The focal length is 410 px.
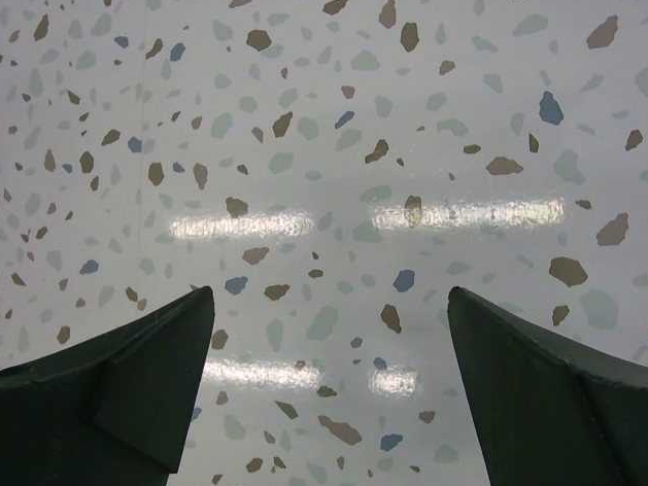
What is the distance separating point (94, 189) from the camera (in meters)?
0.339

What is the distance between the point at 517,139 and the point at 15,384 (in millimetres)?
264

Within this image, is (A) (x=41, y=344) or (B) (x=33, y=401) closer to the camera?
(B) (x=33, y=401)

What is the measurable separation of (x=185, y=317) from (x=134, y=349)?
3.1 centimetres

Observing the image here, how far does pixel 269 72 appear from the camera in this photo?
0.300 metres

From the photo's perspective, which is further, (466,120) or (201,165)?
(201,165)

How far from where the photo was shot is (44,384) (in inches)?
2.54

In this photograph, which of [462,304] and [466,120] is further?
[466,120]

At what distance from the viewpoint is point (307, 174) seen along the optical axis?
286 mm

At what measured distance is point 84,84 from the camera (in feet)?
1.148

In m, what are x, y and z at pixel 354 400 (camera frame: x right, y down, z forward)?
(0.020, 0.103, 0.264)

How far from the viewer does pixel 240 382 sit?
0.945 feet

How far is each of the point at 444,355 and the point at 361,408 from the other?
6.5 centimetres

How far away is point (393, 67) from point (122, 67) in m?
0.226

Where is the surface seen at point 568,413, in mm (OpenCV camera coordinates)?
(45, 31, 72)

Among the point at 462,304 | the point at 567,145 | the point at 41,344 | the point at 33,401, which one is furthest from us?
the point at 41,344

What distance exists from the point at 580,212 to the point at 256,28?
0.849 feet

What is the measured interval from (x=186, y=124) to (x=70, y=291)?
0.558ft

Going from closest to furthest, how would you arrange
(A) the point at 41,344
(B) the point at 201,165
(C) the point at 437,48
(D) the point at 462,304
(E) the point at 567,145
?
(D) the point at 462,304 → (E) the point at 567,145 → (C) the point at 437,48 → (B) the point at 201,165 → (A) the point at 41,344

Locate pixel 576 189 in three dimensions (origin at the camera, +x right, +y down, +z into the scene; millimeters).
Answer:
(150, -32, 236)

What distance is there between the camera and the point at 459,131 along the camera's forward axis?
258 millimetres

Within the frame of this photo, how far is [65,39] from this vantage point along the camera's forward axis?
14.17 inches

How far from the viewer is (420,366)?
0.832 feet
